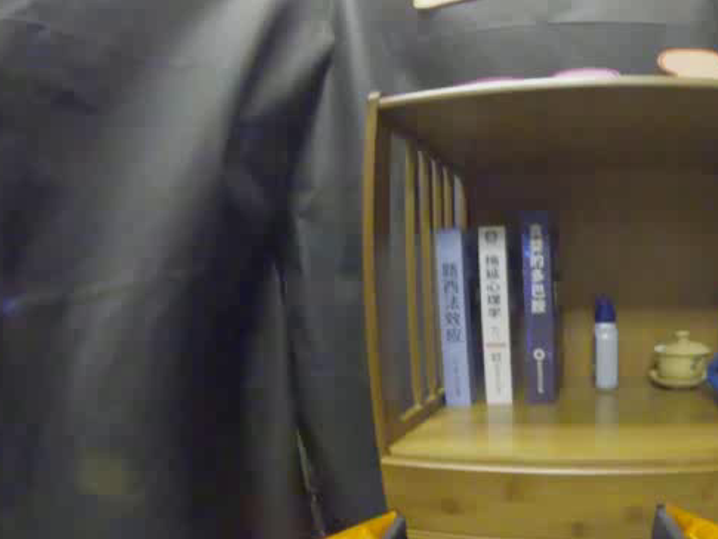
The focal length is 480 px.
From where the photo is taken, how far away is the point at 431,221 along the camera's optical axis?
609 mm

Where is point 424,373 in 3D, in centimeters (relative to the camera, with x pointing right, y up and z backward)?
(7.7, -14.6, -57.9)

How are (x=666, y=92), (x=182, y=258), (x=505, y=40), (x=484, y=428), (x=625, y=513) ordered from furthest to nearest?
(x=505, y=40) → (x=182, y=258) → (x=484, y=428) → (x=666, y=92) → (x=625, y=513)

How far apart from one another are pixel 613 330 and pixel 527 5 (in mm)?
743

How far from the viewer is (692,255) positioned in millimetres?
611

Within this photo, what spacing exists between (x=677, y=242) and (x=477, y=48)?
1.847 ft

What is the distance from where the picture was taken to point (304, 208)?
0.91 metres

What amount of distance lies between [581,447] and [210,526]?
0.57 m

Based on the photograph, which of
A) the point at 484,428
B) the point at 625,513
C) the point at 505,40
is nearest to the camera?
the point at 625,513

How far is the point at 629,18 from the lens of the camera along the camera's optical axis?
0.70m

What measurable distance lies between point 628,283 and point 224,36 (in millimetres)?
835

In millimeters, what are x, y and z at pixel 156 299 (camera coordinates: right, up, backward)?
(-285, -35, -629)

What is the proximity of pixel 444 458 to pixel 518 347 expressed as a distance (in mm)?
238

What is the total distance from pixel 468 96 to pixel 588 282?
0.41 meters

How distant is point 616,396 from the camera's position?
53.7 cm

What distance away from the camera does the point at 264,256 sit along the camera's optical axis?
86.3 centimetres

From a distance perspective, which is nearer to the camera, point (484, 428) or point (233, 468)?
point (484, 428)

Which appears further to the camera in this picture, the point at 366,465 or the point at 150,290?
the point at 366,465

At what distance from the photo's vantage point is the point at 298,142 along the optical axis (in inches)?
36.35

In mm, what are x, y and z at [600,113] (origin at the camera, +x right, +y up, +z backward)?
(239, 202, -451)

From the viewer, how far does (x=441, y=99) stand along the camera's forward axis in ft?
1.49

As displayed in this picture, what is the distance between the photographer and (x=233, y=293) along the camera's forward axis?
0.78 meters

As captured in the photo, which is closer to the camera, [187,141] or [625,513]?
[625,513]
